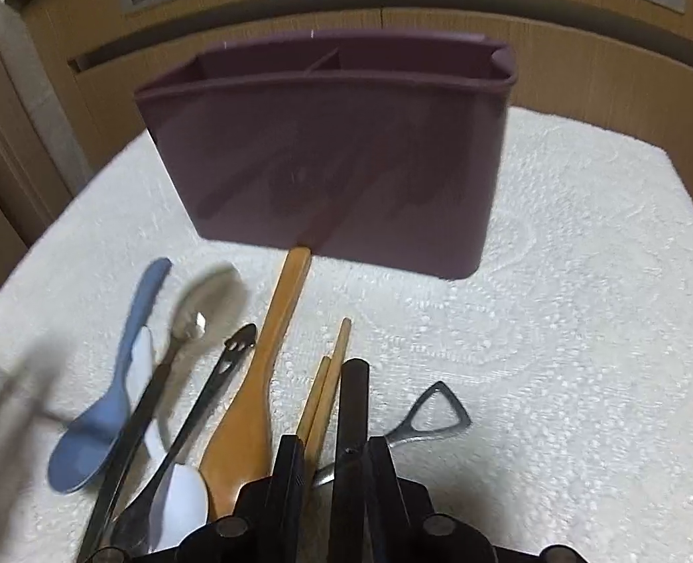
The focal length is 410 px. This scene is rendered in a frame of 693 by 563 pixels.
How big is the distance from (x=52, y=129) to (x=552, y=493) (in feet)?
2.378

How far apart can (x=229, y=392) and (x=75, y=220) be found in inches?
10.12

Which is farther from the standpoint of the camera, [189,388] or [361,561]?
[189,388]

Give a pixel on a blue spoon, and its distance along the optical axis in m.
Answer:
(113,402), 0.167 m

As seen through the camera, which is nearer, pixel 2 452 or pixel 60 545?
pixel 60 545

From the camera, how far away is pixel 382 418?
15.7cm

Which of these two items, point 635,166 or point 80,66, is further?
point 80,66

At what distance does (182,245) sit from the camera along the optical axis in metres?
0.252

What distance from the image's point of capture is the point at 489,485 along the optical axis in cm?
13.3

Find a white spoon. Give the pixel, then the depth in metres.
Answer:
[183,500], 0.127 metres

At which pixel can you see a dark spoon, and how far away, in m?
[348, 455], 0.139 m

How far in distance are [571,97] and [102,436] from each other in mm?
450

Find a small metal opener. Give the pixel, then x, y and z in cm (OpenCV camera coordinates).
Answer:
(432, 418), at (3.5, 5.4, 15.5)

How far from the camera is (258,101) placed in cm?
16.2

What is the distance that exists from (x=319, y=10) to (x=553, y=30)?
0.737 feet

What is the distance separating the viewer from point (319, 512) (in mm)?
133

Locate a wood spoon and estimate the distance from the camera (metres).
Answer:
(260,382), 0.169 metres

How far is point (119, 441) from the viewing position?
14.4cm

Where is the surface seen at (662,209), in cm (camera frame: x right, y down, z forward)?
(23.7, -6.4, 23.7)

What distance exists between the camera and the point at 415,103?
0.468 feet

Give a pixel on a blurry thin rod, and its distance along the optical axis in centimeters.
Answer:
(5, 376), 19.4 centimeters

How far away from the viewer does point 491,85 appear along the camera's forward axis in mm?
130

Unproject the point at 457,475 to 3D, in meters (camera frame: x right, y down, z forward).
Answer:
(0.043, 0.072, 0.137)
